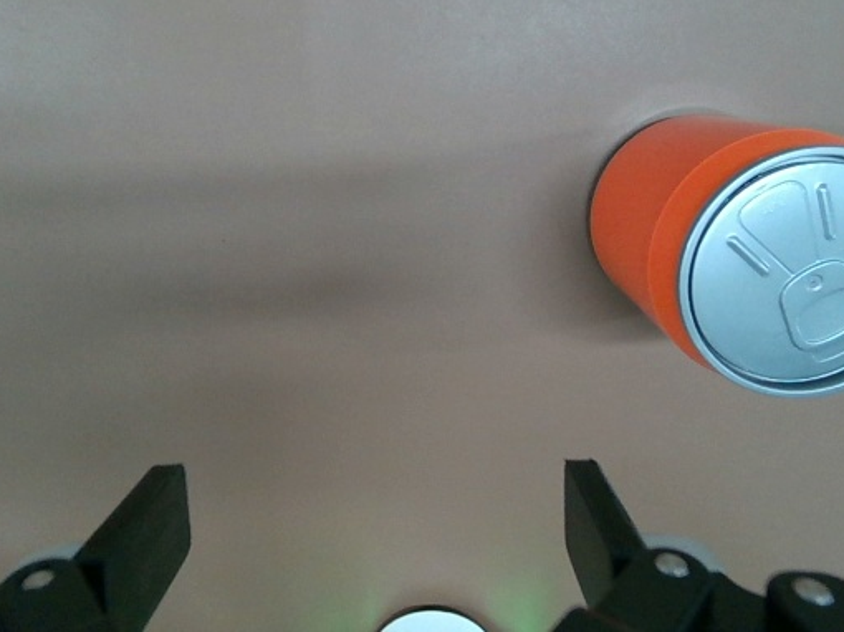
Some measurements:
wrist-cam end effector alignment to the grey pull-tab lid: 258 millimetres to the right, 14 millimetres up
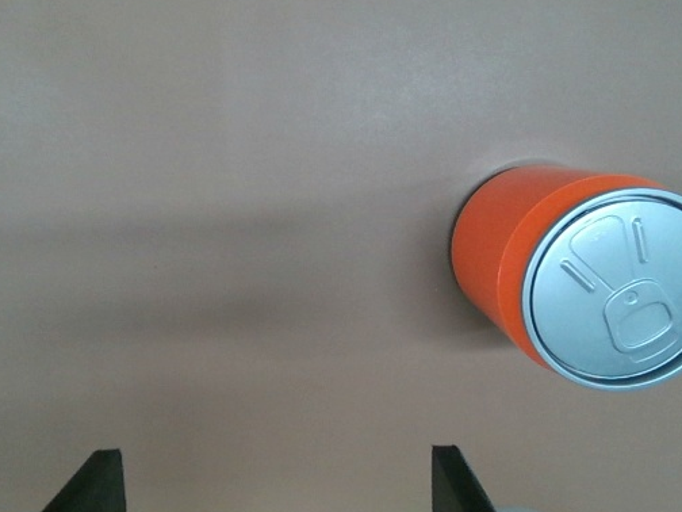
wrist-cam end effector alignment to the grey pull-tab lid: 260 millimetres to the right, 20 millimetres up
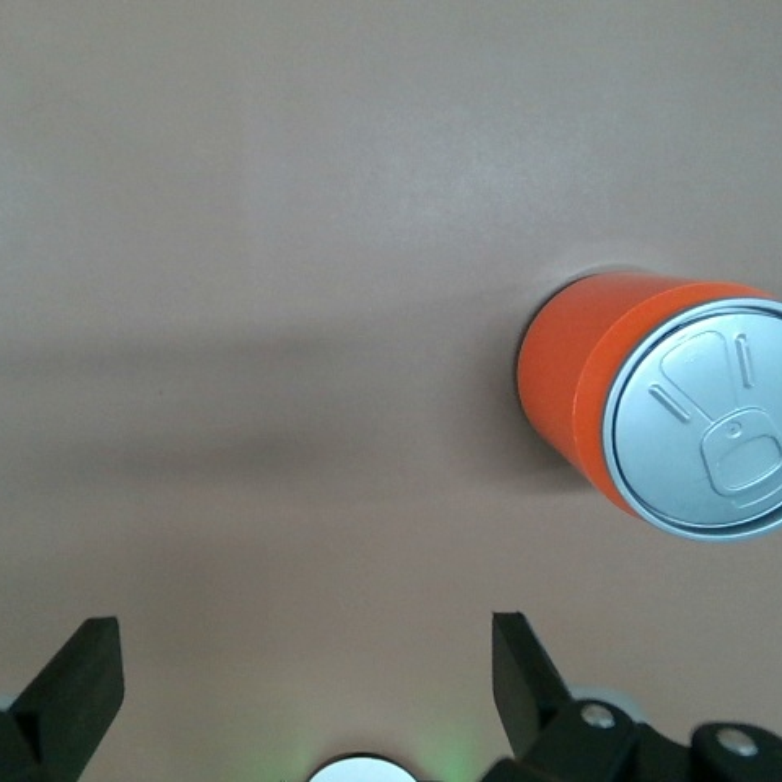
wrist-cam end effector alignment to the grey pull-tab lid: 261 millimetres to the right, 12 millimetres up
